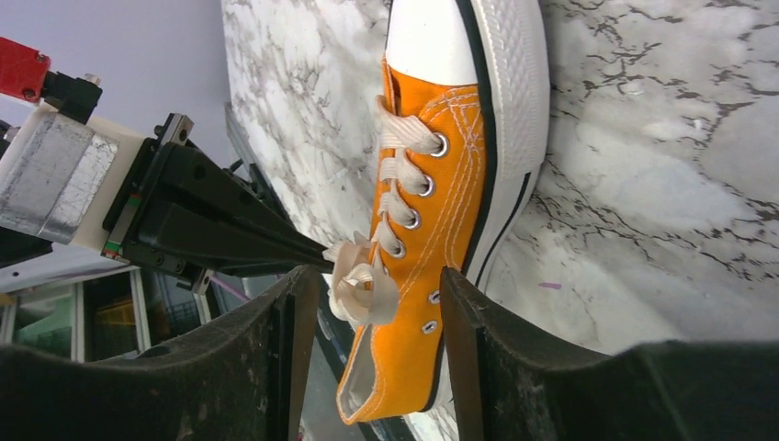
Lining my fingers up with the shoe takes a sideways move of 3.0 centimeters right.
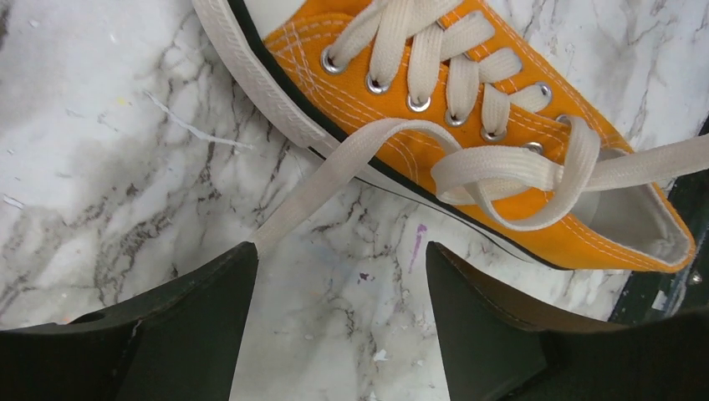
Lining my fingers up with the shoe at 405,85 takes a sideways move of 2.4 centimeters right.
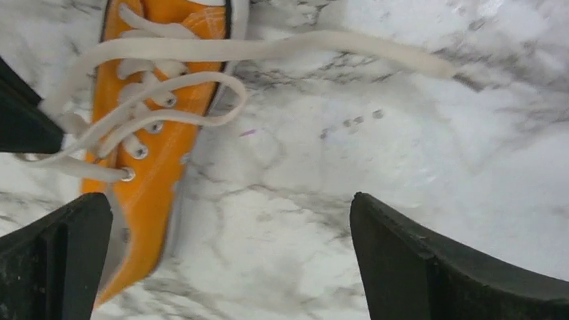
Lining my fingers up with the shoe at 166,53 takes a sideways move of 3.6 centimeters left.
